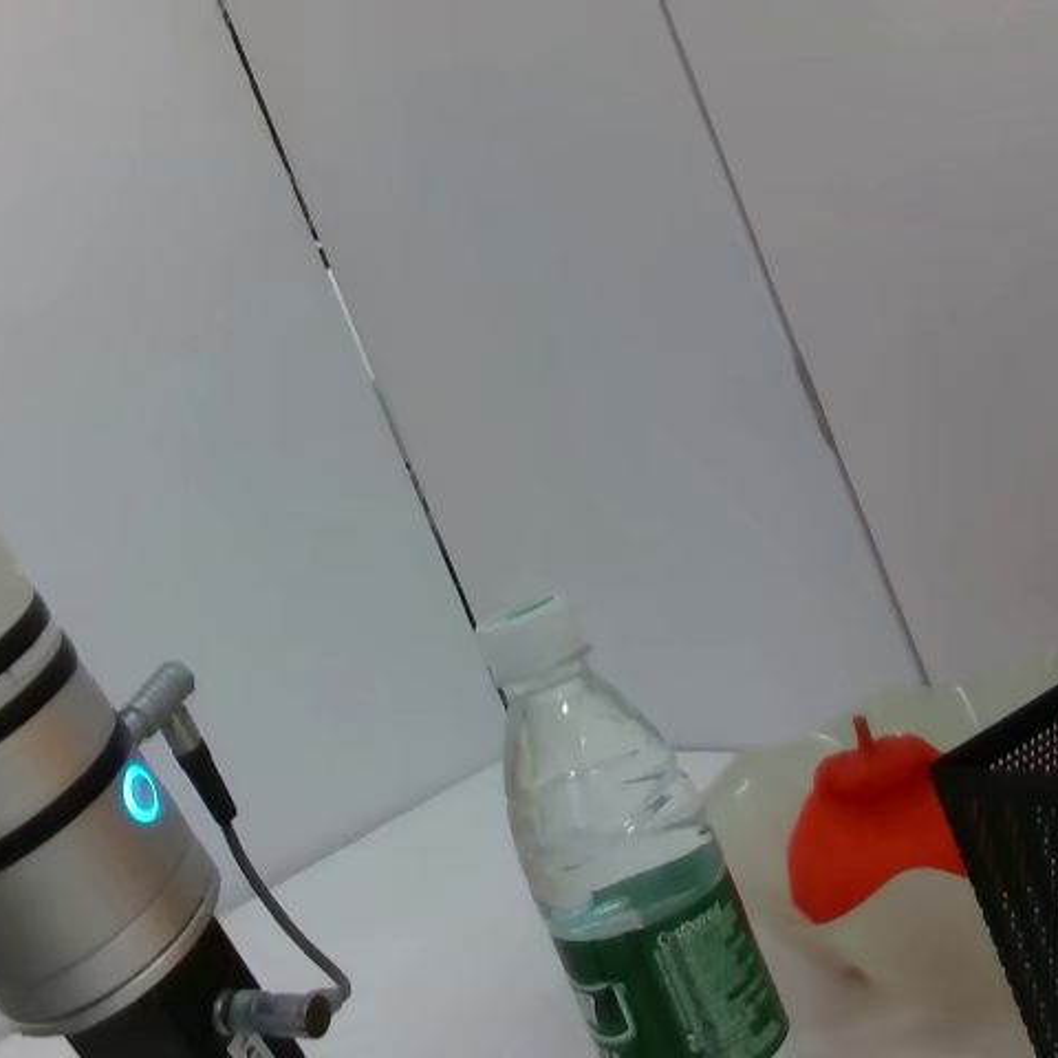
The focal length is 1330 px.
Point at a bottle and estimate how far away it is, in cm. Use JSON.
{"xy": [622, 871], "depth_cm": 39.6}
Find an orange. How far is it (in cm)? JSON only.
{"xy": [865, 827], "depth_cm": 48.3}
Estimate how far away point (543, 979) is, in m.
0.59
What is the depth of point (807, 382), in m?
0.65
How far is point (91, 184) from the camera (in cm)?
92.9
